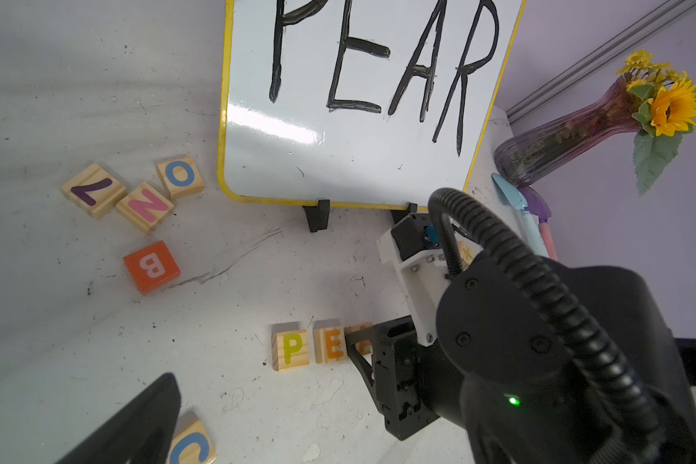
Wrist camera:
1. What forward distance along the gripper's pointing direction separates the fingertips from the whiteboard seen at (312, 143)?
~22.7 centimeters
2. Distance, please: fingertips to the block seen at (93, 190).
~22.9 centimeters
3. Compared with the jaws, is the whiteboard on the left or the right?
left
4. Along the gripper frame's vertical axis, how far is the whiteboard from where the gripper points?
3.4 centimeters up
